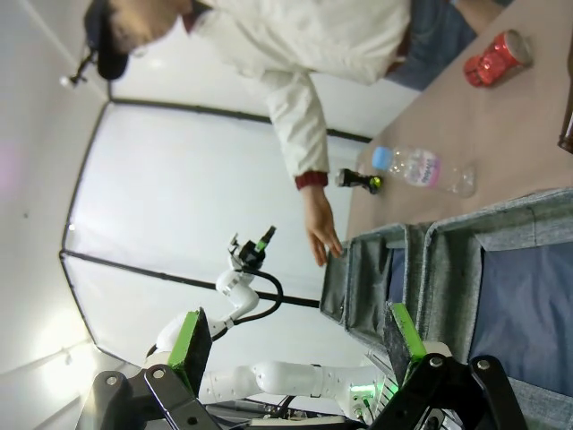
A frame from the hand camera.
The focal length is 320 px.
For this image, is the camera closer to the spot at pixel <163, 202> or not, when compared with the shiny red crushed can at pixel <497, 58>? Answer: no
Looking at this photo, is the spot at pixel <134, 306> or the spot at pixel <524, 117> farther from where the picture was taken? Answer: The spot at pixel <134, 306> is the more distant one.
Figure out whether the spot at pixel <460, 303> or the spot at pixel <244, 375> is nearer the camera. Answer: The spot at pixel <460, 303> is closest.
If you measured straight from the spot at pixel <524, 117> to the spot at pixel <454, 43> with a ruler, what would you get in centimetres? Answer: I get 32.5 cm.
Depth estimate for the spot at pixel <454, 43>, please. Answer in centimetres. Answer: Somewhere near 55.7 cm.
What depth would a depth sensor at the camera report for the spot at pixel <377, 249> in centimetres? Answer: About 71.9 cm.
